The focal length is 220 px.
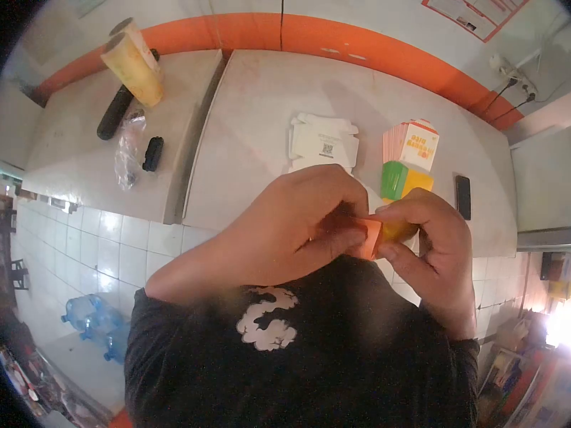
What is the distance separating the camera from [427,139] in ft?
1.559

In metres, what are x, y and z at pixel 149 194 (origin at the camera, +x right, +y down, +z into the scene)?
(-0.425, -0.060, 0.586)

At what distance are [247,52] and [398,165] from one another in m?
0.693

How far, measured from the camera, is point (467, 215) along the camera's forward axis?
61.5cm

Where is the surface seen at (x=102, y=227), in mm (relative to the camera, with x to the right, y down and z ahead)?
(-1637, 118, 1430)

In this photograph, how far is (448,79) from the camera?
0.639m

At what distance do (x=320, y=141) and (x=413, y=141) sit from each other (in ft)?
0.874

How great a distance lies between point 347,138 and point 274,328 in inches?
22.24

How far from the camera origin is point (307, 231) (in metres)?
0.168

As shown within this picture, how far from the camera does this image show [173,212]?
0.621m

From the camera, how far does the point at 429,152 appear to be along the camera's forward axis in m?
0.488

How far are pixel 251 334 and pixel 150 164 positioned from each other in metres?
0.620

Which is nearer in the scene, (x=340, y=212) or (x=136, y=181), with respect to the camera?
(x=340, y=212)

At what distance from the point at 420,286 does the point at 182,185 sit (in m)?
0.679

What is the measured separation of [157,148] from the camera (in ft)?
1.911

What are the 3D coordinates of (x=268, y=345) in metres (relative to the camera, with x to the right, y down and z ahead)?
(-0.018, 0.122, 0.177)

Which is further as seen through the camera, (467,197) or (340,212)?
(467,197)

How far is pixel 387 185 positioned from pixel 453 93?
656 millimetres

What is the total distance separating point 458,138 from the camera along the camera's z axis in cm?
63.2

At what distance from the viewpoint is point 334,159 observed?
23.31 inches
